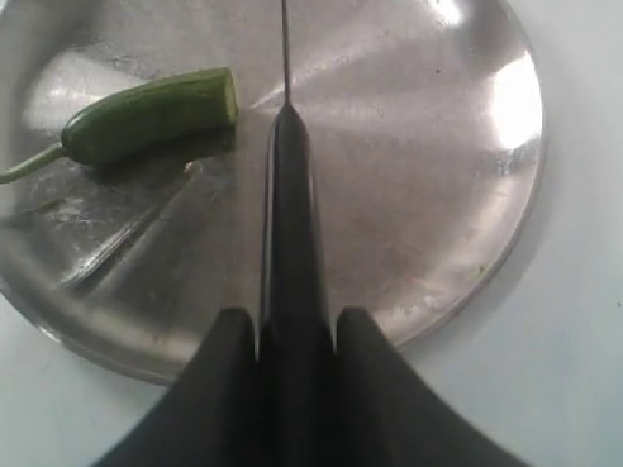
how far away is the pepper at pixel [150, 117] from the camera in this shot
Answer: 27.1 cm
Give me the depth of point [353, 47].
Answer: 31.2 cm
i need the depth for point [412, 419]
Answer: 7.9 cm
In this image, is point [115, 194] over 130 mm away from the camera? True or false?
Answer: true
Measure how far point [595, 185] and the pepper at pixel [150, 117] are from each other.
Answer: 19.9 cm
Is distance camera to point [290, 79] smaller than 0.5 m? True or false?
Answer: true
